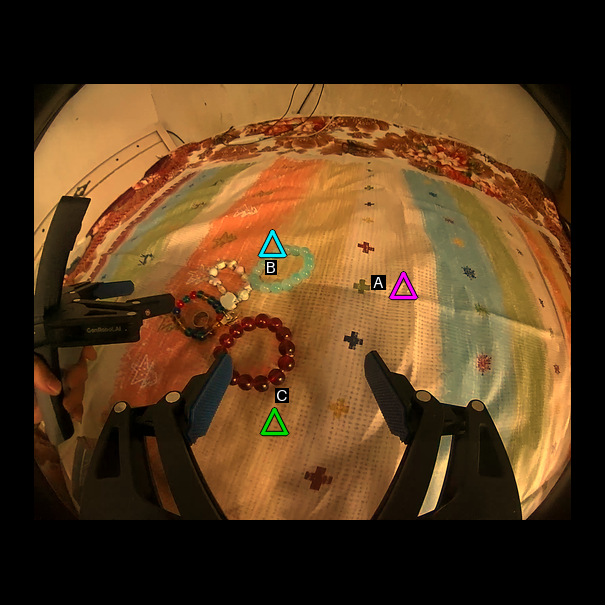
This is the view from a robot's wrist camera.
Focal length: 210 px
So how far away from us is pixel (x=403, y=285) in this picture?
188 mm from the camera.
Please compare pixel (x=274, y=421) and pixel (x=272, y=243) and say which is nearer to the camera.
Pixel (x=274, y=421), by the look of it.
